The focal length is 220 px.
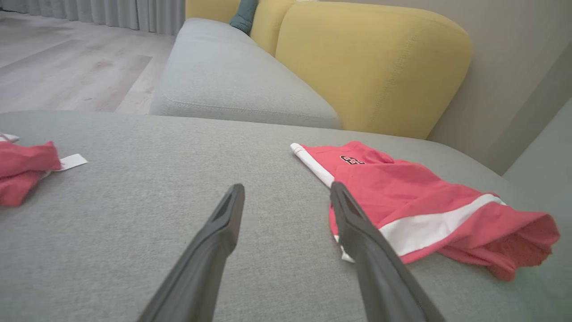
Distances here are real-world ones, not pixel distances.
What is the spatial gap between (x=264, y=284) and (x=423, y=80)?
70.8cm

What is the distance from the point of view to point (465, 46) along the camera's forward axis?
612mm

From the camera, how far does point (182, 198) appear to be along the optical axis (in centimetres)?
22.2

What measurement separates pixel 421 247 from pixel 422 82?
58.5 cm

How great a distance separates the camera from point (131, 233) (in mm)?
181

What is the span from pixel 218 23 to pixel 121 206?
95.04 inches

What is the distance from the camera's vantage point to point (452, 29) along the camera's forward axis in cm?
57.9

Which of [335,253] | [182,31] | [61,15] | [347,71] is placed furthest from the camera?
[61,15]

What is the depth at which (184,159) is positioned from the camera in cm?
27.4

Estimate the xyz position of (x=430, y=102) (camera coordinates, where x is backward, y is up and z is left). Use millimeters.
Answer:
(-678, 216, -455)

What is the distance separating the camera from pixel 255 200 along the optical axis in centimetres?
24.2

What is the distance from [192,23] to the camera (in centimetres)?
174.0

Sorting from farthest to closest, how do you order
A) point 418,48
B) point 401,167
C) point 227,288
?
1. point 418,48
2. point 401,167
3. point 227,288

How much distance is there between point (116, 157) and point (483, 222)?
0.43 metres

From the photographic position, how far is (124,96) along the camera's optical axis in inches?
47.21

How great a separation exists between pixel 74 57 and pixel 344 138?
2124mm

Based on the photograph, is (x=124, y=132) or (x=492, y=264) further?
(x=124, y=132)

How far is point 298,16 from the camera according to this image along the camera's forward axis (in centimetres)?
117.5

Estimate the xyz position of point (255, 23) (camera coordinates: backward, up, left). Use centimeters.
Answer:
(-196.6, 134.9, 27.8)

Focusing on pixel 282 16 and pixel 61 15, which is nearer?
pixel 282 16

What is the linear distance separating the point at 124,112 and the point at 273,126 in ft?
3.34

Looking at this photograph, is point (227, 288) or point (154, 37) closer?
point (227, 288)

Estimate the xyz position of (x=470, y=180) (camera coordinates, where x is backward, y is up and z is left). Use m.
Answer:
(-0.427, -0.021, -0.371)
